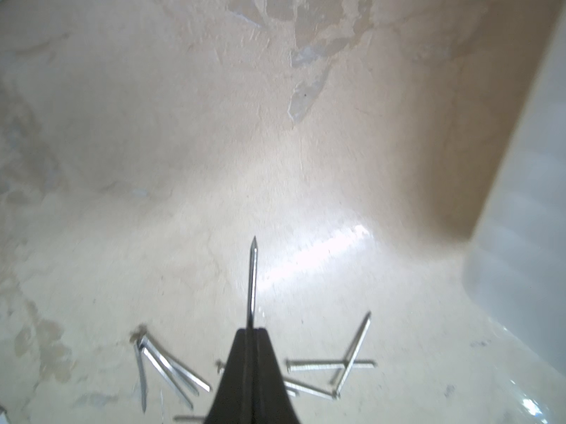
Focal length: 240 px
Depth-wise, the point at 354,100 or the point at 301,365: which comes first? The point at 354,100
Which sits closer to the camera, the point at 202,22 or the point at 453,275, in this frame? The point at 202,22
Can you tell how far the point at 482,57 is from the camera in cm? 14.6 cm
Please report the distance between the lens and the point at 1,105. Measure in cm. 11.8 cm
